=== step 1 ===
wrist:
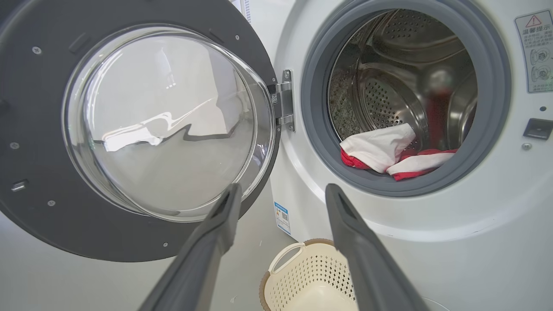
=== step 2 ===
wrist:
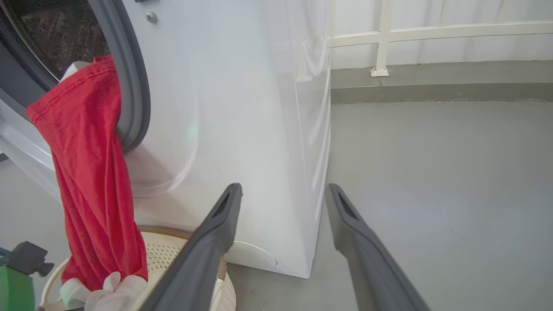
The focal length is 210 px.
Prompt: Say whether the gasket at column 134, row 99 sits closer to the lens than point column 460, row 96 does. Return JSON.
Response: {"result": true}

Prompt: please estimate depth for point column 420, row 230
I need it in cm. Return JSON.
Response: {"result_cm": 46.2}

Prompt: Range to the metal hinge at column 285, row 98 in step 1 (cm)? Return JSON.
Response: {"result_cm": 49.1}

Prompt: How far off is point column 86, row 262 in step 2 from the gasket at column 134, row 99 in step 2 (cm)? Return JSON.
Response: {"result_cm": 24.8}

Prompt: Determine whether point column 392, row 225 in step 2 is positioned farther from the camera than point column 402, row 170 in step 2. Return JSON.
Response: {"result": false}

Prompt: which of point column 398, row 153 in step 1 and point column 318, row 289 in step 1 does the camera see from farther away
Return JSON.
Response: {"result": "point column 318, row 289 in step 1"}

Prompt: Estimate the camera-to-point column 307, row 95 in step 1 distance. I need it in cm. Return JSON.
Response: {"result_cm": 45.3}

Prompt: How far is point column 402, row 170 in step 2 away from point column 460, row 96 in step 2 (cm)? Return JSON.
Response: {"result_cm": 50.4}

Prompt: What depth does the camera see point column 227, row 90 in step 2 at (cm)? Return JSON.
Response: {"result_cm": 19.5}

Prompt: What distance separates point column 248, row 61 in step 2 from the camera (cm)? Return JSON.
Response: {"result_cm": 17.5}

